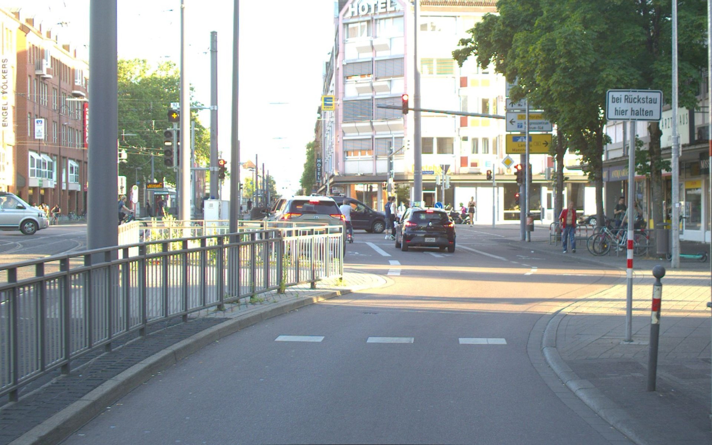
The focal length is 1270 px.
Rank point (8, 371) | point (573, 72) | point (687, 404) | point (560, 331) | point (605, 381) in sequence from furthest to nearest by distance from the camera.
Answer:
point (573, 72) → point (560, 331) → point (605, 381) → point (687, 404) → point (8, 371)

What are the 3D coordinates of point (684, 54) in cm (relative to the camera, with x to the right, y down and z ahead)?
(900, -442, 3453)

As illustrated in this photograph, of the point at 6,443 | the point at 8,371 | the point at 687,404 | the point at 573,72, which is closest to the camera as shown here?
the point at 6,443

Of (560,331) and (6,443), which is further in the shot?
(560,331)

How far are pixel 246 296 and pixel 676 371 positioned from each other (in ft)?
21.7

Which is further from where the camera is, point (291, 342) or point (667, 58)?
point (667, 58)

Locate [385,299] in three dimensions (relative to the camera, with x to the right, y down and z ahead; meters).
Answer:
(0.50, 1.24, 19.54)

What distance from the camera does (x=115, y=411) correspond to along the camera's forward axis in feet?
30.2

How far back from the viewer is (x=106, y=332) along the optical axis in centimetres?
1114

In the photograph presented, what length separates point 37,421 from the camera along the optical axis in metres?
8.26

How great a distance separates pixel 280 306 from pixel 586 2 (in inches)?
743

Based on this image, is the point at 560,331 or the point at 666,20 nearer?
the point at 560,331

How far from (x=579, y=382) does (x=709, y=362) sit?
198 centimetres

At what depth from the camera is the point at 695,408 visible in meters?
8.76

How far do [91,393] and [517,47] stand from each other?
109 feet

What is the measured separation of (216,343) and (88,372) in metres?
2.76

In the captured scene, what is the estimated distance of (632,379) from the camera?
11.0 m

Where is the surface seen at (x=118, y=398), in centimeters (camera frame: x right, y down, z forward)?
(-174, 132, 938)

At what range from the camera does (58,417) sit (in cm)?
842

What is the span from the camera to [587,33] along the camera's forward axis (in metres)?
31.1

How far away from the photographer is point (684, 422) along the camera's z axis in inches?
331

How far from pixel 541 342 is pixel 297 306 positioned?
4.16m

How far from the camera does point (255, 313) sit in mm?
15987
